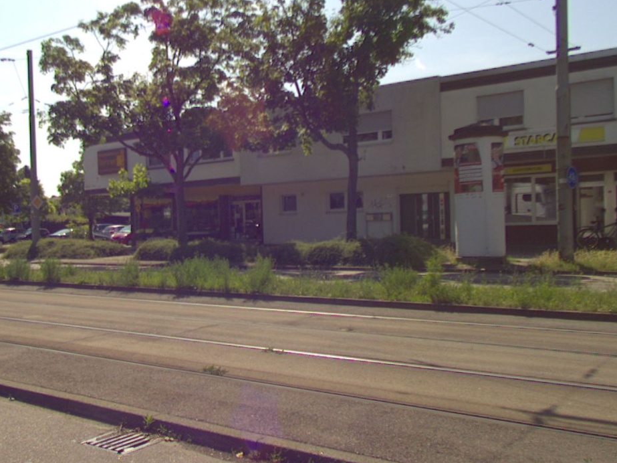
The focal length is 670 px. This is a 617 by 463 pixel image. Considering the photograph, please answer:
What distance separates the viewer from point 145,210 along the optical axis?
40.0 m

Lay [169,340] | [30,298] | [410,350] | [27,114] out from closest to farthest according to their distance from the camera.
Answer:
[410,350], [169,340], [30,298], [27,114]

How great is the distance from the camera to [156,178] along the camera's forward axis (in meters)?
36.8

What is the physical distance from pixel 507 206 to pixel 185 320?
1408 cm

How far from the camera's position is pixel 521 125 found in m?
27.7

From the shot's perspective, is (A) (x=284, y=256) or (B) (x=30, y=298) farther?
(A) (x=284, y=256)

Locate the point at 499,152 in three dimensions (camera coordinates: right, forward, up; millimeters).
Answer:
(5511, 21428, 2265)

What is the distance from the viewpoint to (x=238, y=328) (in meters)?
9.46

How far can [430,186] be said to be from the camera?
31.4 metres

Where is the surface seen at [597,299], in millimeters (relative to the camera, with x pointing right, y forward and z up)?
(4018, 10557, -945)

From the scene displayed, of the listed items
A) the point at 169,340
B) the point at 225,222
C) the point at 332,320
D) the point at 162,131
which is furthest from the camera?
the point at 225,222

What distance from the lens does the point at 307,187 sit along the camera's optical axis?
34259 mm

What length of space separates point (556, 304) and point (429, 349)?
3391 millimetres

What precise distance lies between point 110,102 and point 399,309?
59.0 feet

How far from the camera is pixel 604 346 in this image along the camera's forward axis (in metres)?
8.10

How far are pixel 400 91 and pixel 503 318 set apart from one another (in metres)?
20.6

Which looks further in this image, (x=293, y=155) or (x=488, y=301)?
(x=293, y=155)

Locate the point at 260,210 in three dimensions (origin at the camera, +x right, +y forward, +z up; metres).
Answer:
(-3.22, 43.69, 1.35)

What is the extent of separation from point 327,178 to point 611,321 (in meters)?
22.2

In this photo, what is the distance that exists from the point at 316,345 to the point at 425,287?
4.16 metres

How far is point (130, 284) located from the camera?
14.4 meters

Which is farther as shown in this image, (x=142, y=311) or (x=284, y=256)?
(x=284, y=256)

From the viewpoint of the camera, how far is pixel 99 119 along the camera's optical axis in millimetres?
26621
